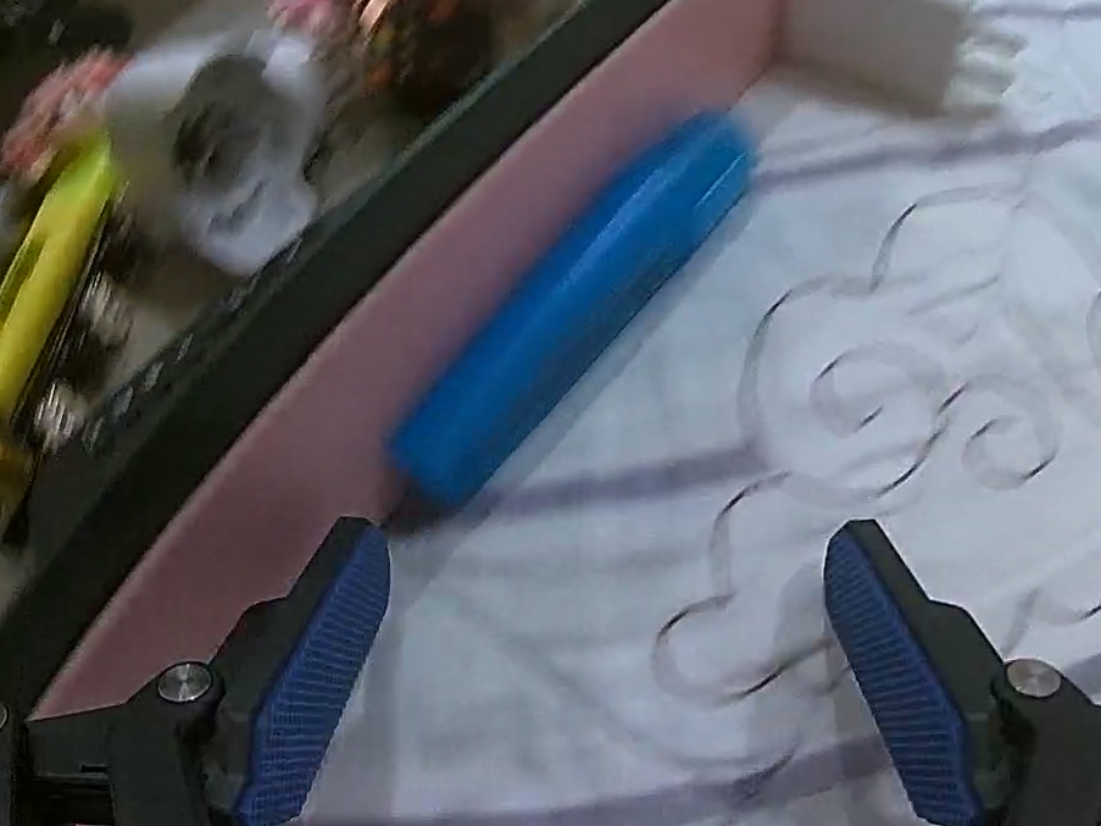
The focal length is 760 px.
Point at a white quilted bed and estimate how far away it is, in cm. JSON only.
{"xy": [1043, 481], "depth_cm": 12.1}
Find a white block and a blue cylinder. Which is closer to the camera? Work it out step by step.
White block: at (874, 23), depth: about 17.3 cm
Blue cylinder: at (576, 320), depth: about 13.3 cm
Depths: 13.3 < 17.3
Closer: blue cylinder
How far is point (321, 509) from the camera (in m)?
0.11
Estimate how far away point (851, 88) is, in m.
0.18
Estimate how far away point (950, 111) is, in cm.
17.6
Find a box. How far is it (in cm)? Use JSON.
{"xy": [396, 358], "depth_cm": 11.5}
